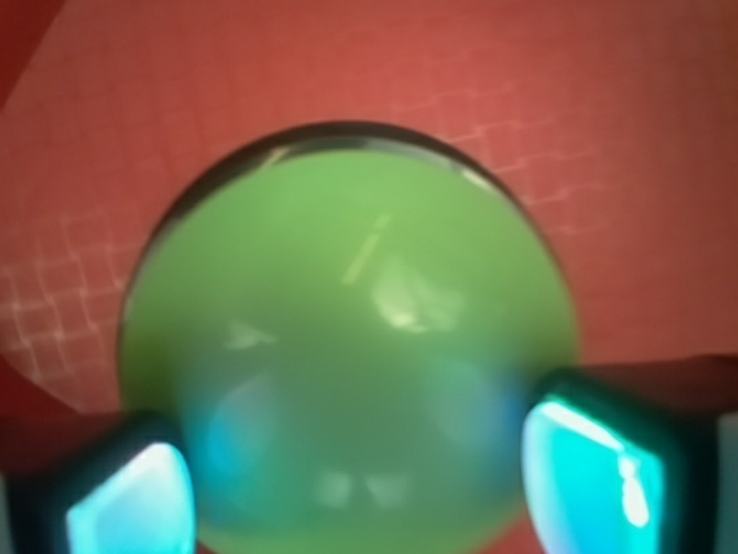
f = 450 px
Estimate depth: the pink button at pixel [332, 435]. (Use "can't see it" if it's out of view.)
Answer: can't see it
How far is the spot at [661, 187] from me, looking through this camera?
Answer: 9.9 centimetres
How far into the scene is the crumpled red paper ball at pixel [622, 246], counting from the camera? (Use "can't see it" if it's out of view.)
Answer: can't see it
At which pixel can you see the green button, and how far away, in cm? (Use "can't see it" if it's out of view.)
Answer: [346, 340], 6.4 centimetres
